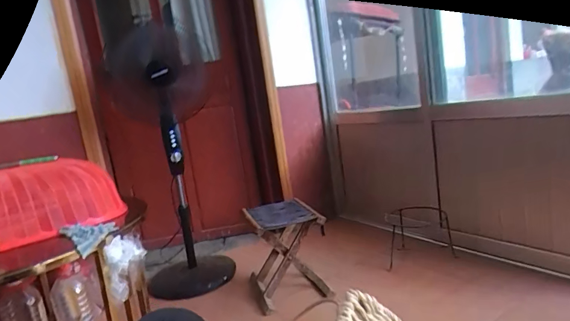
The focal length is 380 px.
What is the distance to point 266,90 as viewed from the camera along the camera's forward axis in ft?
5.525

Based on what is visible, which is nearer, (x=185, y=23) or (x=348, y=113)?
(x=185, y=23)

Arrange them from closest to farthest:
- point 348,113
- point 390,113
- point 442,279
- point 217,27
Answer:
point 442,279 → point 217,27 → point 390,113 → point 348,113

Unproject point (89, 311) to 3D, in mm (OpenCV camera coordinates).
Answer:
(-663, 512, 1288)

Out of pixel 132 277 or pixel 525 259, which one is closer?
pixel 132 277

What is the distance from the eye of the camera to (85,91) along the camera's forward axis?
140.3cm

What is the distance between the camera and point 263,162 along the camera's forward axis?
6.230 feet

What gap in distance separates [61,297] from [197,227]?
2.637ft

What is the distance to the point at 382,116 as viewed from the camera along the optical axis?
1912 mm

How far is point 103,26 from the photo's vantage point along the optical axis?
167.8cm

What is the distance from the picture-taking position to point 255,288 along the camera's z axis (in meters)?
1.461

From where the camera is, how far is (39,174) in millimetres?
968

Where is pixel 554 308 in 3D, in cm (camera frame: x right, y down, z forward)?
(82.1, 45.1, 115.9)

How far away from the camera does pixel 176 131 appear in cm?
145.7

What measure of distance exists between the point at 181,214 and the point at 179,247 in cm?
40.3

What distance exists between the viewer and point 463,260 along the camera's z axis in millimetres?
1547

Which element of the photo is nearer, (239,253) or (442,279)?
(442,279)

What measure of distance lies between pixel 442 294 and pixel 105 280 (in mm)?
1154

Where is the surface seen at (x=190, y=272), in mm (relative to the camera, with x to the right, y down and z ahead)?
(-408, 484, 1645)

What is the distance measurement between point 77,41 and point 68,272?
795mm

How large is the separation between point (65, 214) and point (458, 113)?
54.06 inches

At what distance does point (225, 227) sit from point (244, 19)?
1.072 meters

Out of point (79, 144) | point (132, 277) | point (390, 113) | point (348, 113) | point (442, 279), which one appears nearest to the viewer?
point (132, 277)
